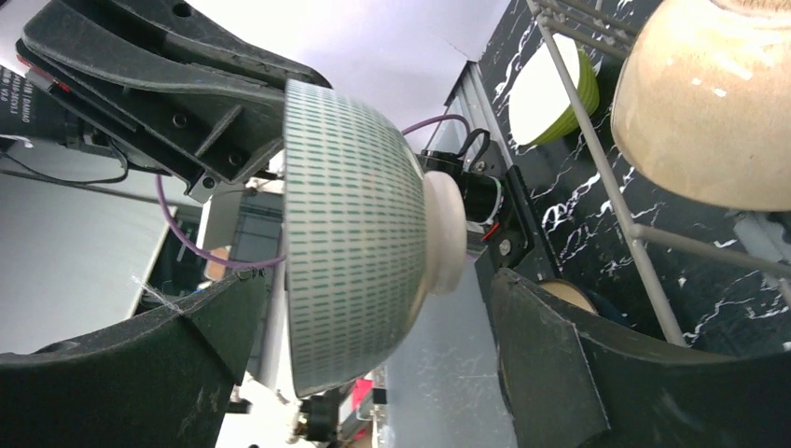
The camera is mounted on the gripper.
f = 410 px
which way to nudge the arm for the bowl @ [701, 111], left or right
Right
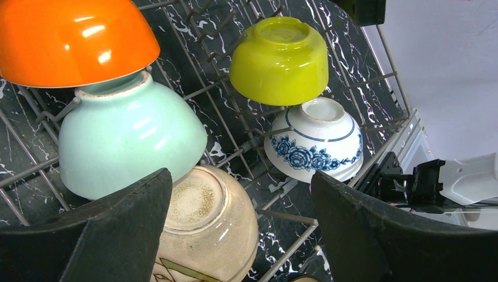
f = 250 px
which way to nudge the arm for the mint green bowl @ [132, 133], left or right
Left
